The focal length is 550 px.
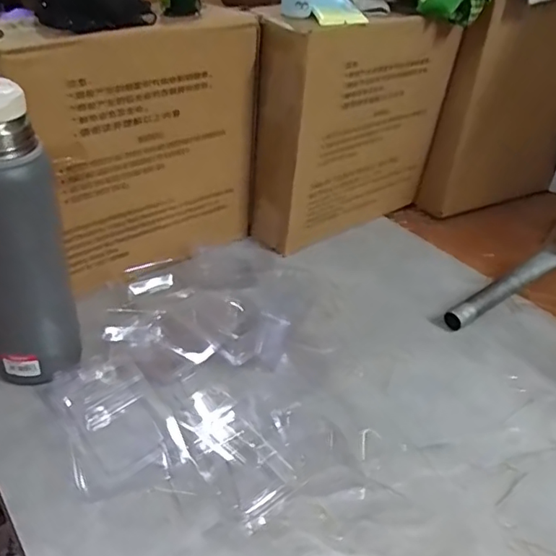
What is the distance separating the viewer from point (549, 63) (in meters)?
0.82

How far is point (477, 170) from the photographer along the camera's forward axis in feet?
2.86

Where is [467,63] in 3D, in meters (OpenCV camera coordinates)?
(0.252, -0.285, 0.765)

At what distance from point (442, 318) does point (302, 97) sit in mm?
294

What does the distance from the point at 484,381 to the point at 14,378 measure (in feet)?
1.50

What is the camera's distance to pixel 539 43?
78.6 centimetres

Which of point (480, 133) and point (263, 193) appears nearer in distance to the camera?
point (263, 193)

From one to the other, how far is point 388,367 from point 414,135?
0.38 metres

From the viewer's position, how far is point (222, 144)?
0.66 m

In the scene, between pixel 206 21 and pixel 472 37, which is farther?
pixel 472 37

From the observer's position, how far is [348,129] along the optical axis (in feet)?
2.27

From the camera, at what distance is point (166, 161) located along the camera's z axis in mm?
616

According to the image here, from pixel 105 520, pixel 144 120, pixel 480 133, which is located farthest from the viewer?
pixel 480 133

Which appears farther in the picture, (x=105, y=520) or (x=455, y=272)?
(x=455, y=272)

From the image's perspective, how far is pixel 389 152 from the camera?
0.78 m

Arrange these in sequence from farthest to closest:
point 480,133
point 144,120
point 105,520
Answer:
1. point 480,133
2. point 144,120
3. point 105,520

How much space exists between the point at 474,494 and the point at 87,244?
44.9 cm

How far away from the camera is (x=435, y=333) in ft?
2.05

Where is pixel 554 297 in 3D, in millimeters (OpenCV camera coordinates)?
(353, 25, 729)

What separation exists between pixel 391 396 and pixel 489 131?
0.48m

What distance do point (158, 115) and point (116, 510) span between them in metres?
0.38

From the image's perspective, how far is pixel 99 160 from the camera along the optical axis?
55.5 centimetres

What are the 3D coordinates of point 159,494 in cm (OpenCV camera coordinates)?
(-9.3, 17.1, 42.7)
